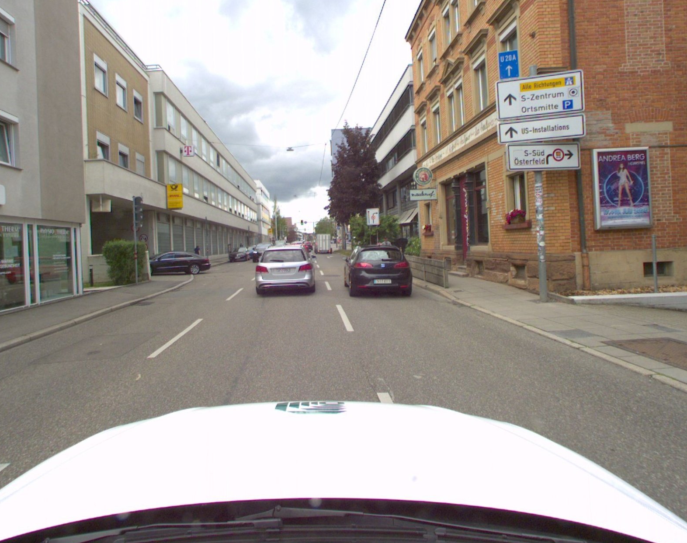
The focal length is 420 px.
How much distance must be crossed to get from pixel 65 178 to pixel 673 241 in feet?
56.5

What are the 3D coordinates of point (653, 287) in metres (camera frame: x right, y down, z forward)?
(7.02, 0.32, 10.48)

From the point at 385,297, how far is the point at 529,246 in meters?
3.92

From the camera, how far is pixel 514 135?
977 centimetres

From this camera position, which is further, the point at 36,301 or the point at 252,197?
the point at 252,197

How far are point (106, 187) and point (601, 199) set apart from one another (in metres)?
19.2

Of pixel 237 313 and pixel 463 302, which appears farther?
pixel 463 302

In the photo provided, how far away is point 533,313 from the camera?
8.81m

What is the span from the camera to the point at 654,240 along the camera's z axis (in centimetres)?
1006

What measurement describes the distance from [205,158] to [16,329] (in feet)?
113

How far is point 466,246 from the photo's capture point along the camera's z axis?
16298 millimetres

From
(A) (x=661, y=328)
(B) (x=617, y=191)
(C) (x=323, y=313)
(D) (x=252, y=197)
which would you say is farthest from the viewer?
(D) (x=252, y=197)

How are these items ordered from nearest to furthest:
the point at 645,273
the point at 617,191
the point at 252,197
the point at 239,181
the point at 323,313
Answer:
the point at 323,313, the point at 617,191, the point at 645,273, the point at 239,181, the point at 252,197

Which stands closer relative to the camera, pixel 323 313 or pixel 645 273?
pixel 323 313

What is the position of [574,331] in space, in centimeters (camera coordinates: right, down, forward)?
(359, 90, 715)

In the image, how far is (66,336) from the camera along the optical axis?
7.96 metres

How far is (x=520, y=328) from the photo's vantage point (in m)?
7.68

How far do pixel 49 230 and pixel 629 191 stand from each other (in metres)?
16.0

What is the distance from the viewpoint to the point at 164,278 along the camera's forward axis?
21.2m

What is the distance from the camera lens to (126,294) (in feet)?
47.1

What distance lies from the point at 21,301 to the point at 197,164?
2620 cm

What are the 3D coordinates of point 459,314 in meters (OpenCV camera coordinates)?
(2.33, 0.85, 9.09)

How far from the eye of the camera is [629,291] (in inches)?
400
